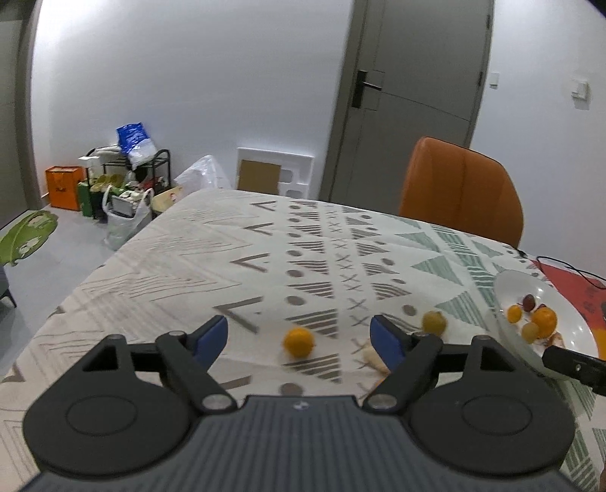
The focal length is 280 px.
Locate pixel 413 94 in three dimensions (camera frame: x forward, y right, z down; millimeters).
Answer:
(1320, 639, -901)

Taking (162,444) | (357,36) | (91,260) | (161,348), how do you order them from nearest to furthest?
(162,444), (161,348), (357,36), (91,260)

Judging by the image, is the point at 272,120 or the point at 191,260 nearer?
the point at 191,260

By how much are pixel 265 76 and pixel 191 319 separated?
1516 millimetres

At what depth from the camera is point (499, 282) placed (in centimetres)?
29.6

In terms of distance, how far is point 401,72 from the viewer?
126.5 cm

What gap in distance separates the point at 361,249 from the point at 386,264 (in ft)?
0.133

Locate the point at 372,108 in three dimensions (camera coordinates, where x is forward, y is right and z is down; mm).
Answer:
(1392, 400, -808)

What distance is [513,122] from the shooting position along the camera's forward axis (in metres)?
0.994

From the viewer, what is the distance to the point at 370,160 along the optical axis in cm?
154.6

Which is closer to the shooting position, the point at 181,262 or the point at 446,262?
the point at 181,262

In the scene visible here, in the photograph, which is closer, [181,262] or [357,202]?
[181,262]

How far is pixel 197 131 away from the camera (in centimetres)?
149.9

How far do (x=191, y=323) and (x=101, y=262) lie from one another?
148.1 cm

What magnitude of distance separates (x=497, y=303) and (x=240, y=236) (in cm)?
32.4

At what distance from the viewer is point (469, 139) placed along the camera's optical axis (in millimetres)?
1412

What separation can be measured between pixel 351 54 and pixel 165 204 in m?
1.322

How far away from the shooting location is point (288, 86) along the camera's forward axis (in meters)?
1.359

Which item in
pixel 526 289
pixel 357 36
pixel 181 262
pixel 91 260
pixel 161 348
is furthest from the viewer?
pixel 91 260

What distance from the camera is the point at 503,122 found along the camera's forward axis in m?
1.072

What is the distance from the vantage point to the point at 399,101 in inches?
53.37

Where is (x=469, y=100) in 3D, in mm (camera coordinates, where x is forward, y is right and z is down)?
(1283, 1011, -918)

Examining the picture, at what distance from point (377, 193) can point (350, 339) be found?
152.9cm
